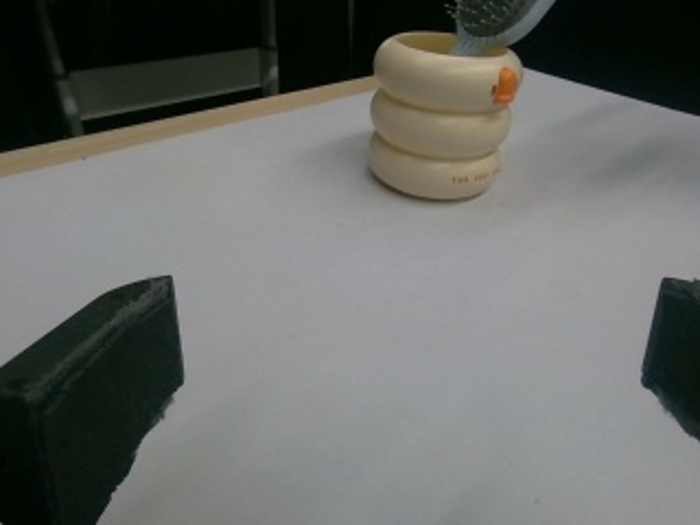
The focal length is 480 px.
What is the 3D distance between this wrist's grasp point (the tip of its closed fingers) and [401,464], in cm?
9.8

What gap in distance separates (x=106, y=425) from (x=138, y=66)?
1.855m

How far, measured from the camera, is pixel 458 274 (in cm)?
28.0

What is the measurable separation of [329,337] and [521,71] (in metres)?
0.221

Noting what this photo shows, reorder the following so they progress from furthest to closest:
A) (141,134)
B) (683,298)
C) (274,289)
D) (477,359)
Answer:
(141,134), (274,289), (477,359), (683,298)

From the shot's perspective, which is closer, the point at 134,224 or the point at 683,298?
the point at 683,298

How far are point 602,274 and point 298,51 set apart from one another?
1.984 meters

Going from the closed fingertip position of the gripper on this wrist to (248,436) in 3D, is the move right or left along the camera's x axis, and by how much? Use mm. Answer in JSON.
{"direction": "left", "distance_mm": 54}

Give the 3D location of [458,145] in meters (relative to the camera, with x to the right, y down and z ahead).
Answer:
(0.072, -0.078, 0.313)

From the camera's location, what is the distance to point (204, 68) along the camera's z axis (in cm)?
180.4

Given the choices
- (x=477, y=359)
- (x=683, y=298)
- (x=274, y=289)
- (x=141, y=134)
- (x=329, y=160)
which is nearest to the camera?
(x=683, y=298)

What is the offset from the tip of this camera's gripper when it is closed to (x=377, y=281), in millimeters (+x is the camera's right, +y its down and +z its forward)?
(1, 3, 157)

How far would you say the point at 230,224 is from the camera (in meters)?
0.310

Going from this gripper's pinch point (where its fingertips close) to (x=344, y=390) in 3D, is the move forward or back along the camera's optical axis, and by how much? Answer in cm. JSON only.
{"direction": "forward", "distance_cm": 9.5}

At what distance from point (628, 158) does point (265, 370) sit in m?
0.406

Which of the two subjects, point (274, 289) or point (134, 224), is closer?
point (274, 289)

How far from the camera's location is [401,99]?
1.022 ft

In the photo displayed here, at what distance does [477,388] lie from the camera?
21.3cm

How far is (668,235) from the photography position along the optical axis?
0.331 metres

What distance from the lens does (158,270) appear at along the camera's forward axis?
0.267 m

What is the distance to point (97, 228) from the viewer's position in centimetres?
29.6

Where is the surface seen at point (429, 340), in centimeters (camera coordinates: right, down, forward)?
(4.0, 3.9, 23.5)

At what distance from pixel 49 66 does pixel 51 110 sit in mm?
128

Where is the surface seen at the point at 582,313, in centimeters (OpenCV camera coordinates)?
(13.0, 2.9, 25.8)

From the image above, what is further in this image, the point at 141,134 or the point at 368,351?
the point at 141,134

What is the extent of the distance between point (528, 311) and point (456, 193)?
111 mm

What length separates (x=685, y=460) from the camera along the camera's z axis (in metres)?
0.188
